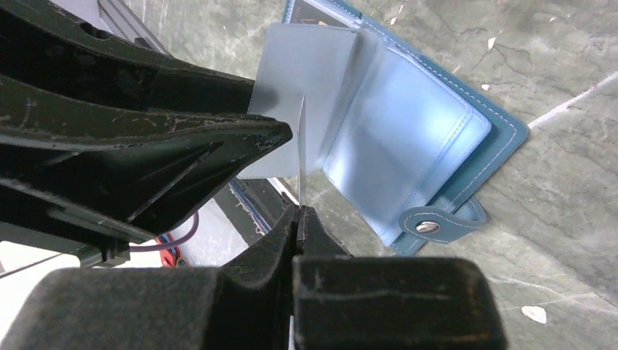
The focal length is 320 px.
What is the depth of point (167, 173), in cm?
12.7
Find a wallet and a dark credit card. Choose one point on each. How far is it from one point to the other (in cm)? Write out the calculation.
Wallet: at (408, 138), depth ≈ 16.4 cm
Dark credit card: at (307, 14), depth ≈ 19.5 cm
Offset across the image ≈ 9.6 cm
Depth offset = 19.5 - 16.4 = 3.1 cm
Total distance = √(offset across the image² + depth offset²) = √(9.6² + 3.1²) = 10.1 cm
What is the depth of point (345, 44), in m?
0.157
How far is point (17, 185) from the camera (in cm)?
8.8
